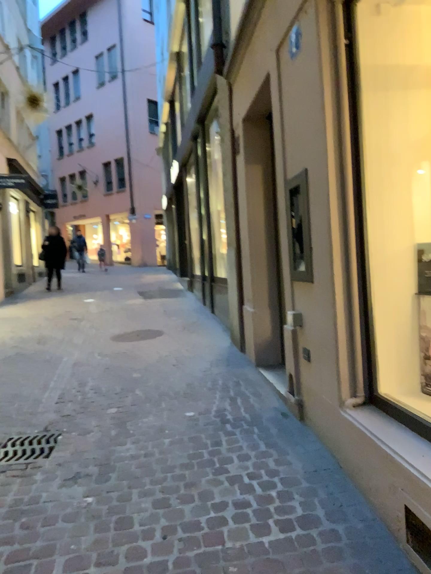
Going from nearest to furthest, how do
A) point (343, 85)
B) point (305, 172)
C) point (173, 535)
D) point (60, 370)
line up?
point (173, 535) → point (343, 85) → point (305, 172) → point (60, 370)

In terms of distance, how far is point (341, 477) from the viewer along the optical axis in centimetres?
239

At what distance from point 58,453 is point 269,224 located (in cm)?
252

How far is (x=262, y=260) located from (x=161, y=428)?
1.96 meters

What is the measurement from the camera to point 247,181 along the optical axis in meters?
4.52

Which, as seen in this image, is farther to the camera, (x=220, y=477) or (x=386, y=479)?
(x=220, y=477)

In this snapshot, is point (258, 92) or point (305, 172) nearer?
point (305, 172)

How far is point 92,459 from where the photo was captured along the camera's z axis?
9.20 ft

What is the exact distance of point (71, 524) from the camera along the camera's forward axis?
2172 mm

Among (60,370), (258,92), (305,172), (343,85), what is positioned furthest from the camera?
(60,370)

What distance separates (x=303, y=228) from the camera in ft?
9.08

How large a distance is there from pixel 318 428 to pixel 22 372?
3137 mm

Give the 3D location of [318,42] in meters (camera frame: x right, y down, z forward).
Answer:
(0.52, -1.19, 2.39)

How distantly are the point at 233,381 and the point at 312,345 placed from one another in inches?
55.7

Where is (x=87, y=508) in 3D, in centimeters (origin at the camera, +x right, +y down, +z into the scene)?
(-61, 109, 229)

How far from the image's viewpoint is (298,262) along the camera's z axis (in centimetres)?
288

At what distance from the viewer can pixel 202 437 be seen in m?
2.98

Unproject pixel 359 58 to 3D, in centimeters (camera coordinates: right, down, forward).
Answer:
(72, -111, 239)

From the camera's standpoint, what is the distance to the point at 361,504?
2.15m

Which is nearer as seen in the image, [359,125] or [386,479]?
[386,479]

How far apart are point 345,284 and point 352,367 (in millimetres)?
426

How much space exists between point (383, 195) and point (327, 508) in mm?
1516

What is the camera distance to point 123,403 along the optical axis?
374cm
